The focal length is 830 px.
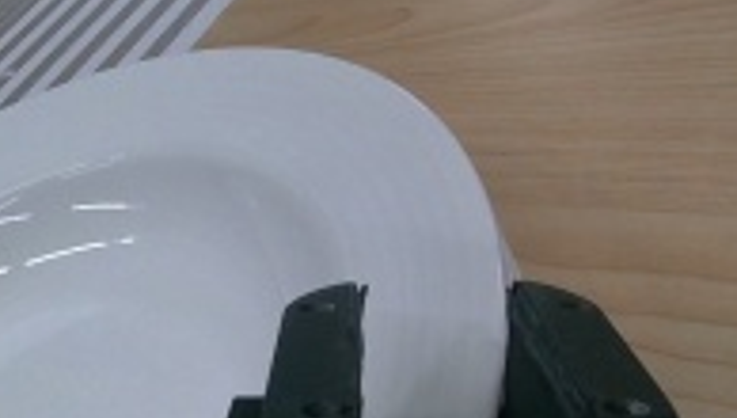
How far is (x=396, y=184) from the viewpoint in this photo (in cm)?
13.8

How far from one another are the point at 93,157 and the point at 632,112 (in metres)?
0.14

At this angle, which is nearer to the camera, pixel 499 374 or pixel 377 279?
pixel 499 374

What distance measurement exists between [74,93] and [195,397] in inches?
3.76

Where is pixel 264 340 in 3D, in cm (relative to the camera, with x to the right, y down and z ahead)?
(-2.2, 2.7, 16.9)

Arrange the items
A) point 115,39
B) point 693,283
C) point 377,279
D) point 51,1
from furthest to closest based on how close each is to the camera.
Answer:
1. point 51,1
2. point 115,39
3. point 693,283
4. point 377,279

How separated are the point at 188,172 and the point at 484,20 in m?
0.13

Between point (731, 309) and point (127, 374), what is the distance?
129 mm

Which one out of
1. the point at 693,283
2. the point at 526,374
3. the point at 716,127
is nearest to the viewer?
the point at 526,374

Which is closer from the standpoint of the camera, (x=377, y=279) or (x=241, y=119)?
(x=377, y=279)

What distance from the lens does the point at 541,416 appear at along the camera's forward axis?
3.11 inches

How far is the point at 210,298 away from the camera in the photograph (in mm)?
182

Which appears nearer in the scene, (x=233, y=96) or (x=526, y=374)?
(x=526, y=374)

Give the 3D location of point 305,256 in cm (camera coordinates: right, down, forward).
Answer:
(-1.2, 0.9, 16.1)

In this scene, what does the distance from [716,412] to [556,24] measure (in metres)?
0.15

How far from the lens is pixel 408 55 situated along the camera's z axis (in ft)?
0.92

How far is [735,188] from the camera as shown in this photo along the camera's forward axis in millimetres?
189

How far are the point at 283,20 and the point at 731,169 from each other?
19.5 centimetres

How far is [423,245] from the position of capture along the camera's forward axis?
0.12m

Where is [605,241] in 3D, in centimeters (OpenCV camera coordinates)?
(5.5, 0.8, 19.1)

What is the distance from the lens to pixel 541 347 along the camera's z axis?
85mm

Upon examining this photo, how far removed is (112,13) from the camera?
1.336 ft

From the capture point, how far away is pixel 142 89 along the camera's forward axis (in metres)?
0.21
